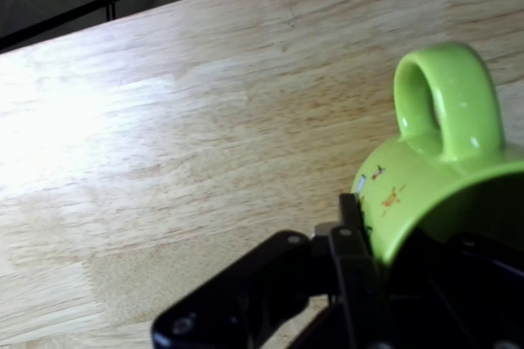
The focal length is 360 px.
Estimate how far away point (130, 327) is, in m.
0.245
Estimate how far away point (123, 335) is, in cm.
24.7
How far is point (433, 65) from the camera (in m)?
0.120
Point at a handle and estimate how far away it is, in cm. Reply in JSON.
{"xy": [444, 86], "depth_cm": 11.7}
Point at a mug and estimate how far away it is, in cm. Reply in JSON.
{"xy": [448, 182], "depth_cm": 10.7}
